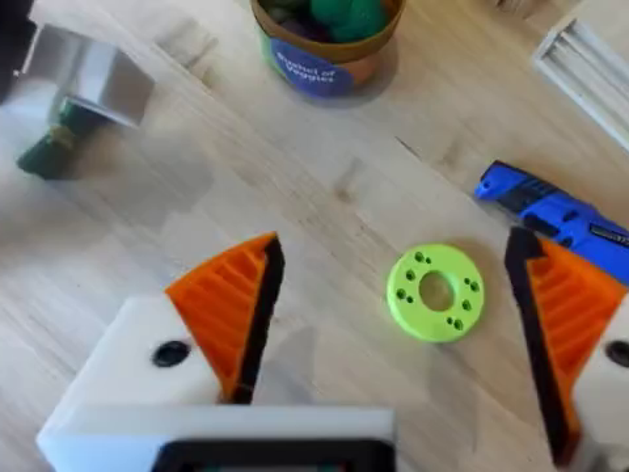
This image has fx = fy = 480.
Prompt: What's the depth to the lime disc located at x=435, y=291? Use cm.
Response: 44.0

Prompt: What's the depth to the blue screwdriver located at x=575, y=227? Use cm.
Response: 45.1

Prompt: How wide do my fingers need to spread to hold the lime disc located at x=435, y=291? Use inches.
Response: 3.5

